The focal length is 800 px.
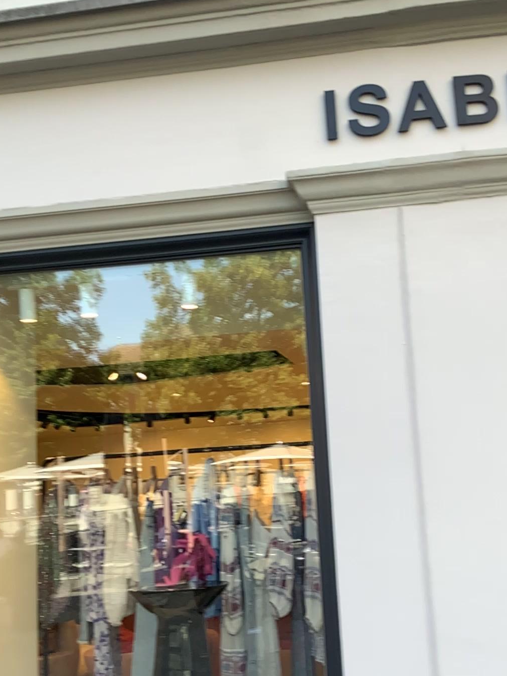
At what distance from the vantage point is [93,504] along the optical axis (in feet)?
12.8

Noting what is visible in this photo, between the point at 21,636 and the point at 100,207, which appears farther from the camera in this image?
the point at 21,636

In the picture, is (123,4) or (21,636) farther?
(21,636)

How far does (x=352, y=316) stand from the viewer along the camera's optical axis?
9.08 feet

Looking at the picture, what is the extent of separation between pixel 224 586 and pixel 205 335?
47.8 inches

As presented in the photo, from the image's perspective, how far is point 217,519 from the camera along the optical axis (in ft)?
12.6

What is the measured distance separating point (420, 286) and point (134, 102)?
50.3 inches

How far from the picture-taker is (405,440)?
8.73ft

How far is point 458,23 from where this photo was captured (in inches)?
113

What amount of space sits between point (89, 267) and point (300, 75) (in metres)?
1.07

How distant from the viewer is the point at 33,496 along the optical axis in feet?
12.2

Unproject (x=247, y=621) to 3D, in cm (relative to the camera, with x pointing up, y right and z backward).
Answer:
(-135, -3, -376)

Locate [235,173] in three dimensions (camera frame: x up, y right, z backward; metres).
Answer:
(0.59, -0.06, -2.94)

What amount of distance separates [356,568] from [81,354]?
1789mm

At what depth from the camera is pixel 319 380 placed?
2.84 meters

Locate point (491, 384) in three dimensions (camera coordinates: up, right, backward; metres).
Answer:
(-0.15, 0.80, -2.66)

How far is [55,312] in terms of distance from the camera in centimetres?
331

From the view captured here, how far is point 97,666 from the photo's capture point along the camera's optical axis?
3.70 meters

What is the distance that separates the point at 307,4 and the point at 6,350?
1765 mm

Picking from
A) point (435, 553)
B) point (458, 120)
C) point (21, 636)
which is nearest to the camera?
point (435, 553)

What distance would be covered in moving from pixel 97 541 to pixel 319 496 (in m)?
1.54

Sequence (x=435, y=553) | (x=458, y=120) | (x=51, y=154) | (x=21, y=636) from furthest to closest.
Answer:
(x=21, y=636), (x=51, y=154), (x=458, y=120), (x=435, y=553)
